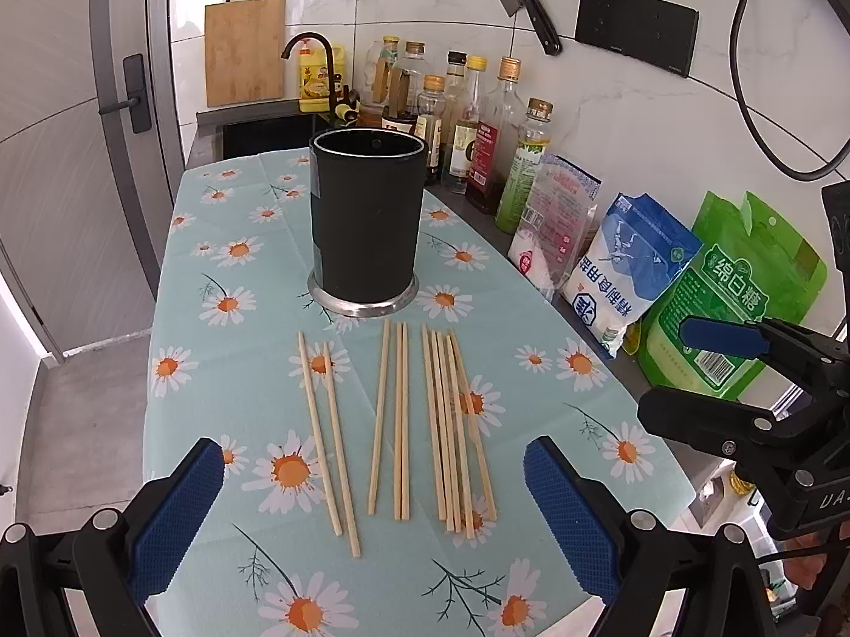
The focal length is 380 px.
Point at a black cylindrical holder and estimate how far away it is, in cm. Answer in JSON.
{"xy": [366, 173], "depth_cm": 27.9}
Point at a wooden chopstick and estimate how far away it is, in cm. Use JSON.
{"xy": [305, 367], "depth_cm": 32.5}
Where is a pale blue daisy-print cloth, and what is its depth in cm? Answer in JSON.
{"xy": [282, 625], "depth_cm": 17.8}
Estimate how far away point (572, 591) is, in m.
0.19
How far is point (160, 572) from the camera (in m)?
0.06
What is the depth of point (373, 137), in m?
0.35
